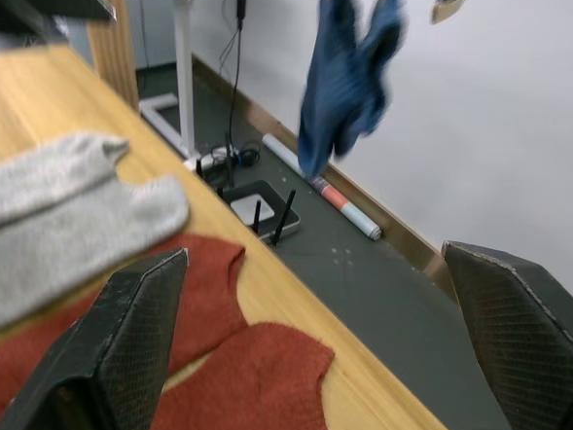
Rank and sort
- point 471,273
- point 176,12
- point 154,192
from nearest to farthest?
point 471,273, point 154,192, point 176,12

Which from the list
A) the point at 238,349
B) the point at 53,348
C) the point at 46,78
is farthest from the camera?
the point at 46,78

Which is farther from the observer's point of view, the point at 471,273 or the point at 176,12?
the point at 176,12

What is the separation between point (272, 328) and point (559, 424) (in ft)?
0.634

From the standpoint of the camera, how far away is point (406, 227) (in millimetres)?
1124

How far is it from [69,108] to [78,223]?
0.623ft

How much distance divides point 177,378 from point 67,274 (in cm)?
10.4

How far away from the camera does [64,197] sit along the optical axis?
0.299 meters

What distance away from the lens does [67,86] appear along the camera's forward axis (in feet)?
1.435

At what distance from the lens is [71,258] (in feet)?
0.851

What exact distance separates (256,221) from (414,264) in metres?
0.500

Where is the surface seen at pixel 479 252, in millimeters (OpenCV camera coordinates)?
(46, 9, 90)

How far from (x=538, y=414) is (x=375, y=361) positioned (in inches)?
7.22

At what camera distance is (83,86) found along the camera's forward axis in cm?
44.3

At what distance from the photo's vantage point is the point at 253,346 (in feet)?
0.765

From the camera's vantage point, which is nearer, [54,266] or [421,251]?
[54,266]

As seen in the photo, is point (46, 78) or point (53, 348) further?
point (46, 78)

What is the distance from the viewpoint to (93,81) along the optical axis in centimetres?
45.5

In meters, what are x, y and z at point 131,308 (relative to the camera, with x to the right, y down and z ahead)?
(-0.028, 0.017, 0.068)

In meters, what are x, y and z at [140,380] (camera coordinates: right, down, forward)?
(-0.028, 0.032, 0.072)

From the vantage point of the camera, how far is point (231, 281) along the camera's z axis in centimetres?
26.9

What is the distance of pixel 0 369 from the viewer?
0.646ft

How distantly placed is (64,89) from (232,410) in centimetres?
40.9
